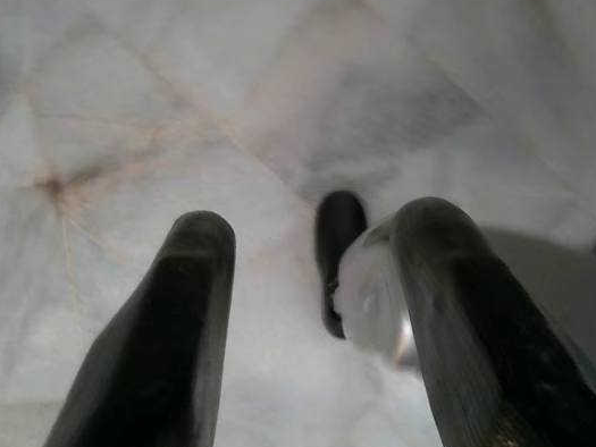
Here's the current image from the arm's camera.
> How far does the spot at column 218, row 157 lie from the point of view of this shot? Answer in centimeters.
62.7 centimeters.
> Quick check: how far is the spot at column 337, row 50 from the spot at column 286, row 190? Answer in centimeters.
19.7 centimeters.
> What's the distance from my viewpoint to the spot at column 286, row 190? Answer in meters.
0.627 meters.
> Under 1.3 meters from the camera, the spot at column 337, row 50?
Yes.
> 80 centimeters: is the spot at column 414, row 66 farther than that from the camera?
No.
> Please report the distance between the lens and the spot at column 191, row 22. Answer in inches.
24.0 inches.
